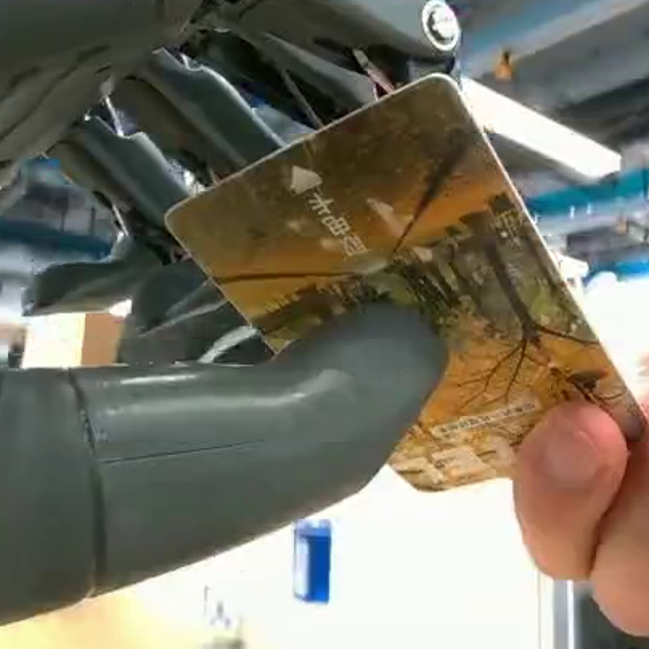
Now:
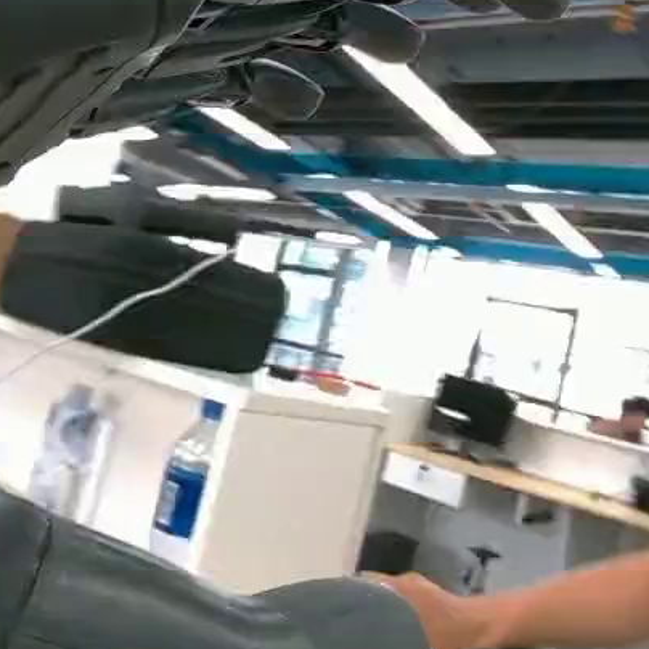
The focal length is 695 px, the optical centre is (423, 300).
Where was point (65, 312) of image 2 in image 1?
hidden
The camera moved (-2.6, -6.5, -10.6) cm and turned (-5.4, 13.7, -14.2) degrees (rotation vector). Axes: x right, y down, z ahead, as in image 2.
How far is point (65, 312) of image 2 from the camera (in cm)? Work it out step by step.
Match in image 1: hidden, so can't triangulate
Depth by eye ≈ 64.9 cm
